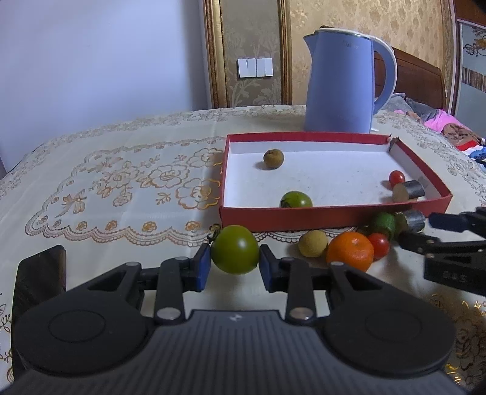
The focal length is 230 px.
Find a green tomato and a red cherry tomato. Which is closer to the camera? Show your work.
Green tomato: pixel (235, 252), depth ≈ 13.2 cm
Red cherry tomato: pixel (380, 243), depth ≈ 17.8 cm
Comparison: 13.2 < 17.8
Answer: green tomato
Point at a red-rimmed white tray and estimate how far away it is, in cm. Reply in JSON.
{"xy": [343, 170], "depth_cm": 31.6}
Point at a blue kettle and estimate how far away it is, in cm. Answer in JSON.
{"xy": [341, 103], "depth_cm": 37.6}
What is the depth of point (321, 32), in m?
0.33
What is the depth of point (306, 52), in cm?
99.3
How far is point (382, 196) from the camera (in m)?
0.26
